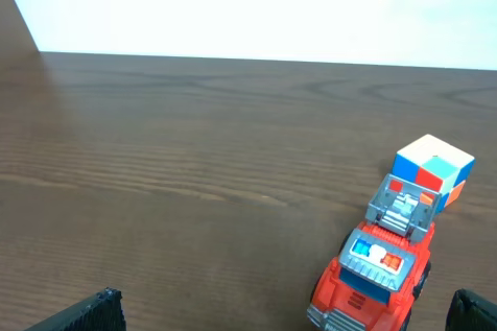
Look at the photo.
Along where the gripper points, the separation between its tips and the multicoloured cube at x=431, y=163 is 203 mm.
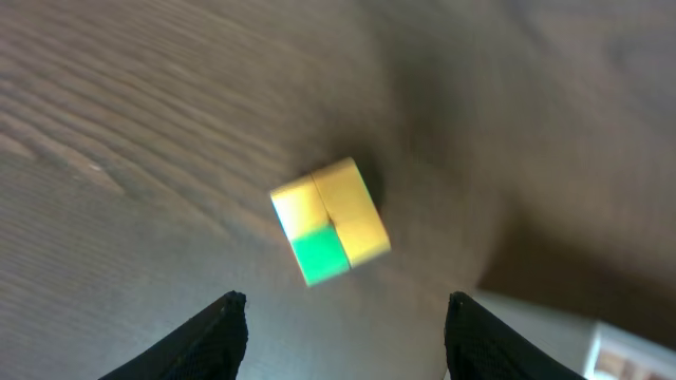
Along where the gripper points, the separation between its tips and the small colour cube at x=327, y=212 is 87 mm.
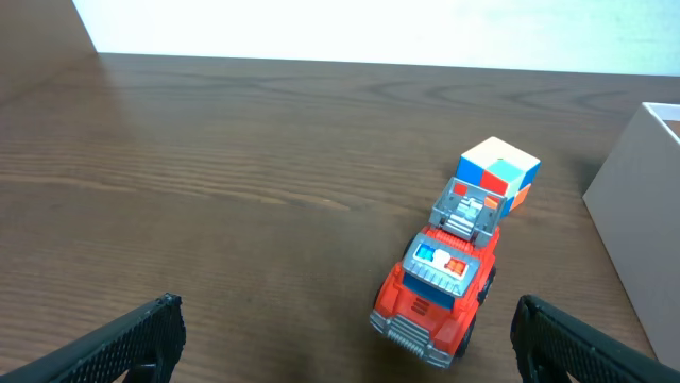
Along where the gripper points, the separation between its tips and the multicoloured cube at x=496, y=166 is 203 mm.
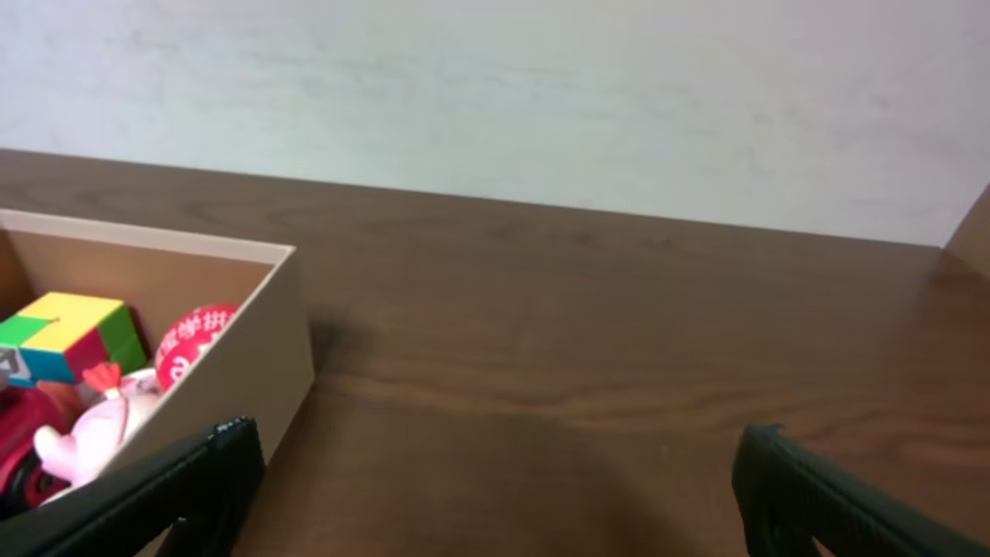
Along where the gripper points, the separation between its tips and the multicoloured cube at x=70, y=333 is 170 mm.
